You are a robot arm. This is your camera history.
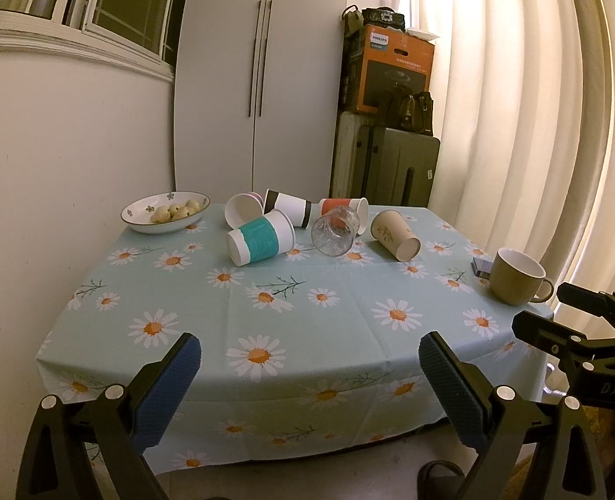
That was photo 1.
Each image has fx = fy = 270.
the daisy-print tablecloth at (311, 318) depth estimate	32.2 cm
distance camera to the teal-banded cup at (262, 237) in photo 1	39.7 cm
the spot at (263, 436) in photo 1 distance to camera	29.1 cm
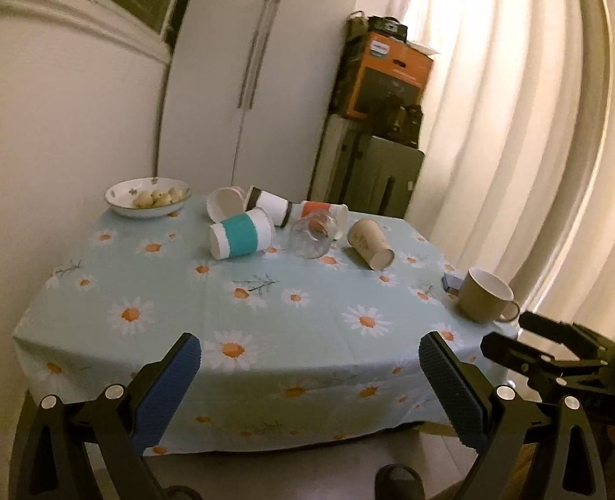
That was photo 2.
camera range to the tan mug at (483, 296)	37.4 cm
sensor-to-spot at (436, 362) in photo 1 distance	9.0 cm
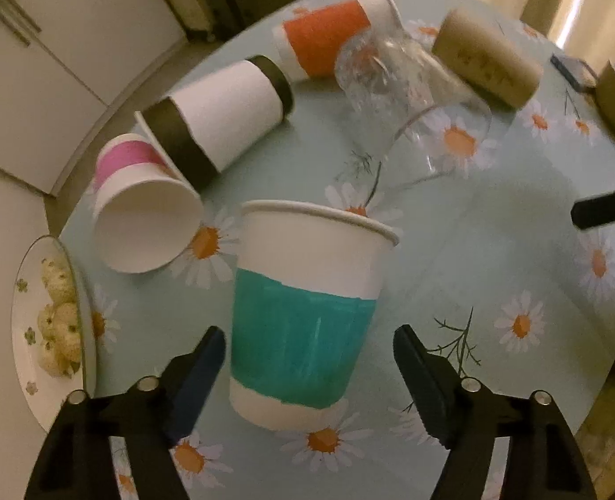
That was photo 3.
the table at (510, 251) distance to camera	14.2 cm
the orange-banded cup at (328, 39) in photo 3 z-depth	14.9 cm
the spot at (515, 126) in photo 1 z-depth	77.1 cm
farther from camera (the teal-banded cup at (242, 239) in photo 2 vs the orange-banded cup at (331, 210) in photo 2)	the orange-banded cup
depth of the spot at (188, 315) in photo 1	30.4 cm
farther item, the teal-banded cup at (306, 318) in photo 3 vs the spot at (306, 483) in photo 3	the spot at (306, 483) in photo 3
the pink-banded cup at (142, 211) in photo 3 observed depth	13.9 cm
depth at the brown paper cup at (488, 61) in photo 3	13.4 cm
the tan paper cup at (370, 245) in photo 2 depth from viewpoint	47.9 cm
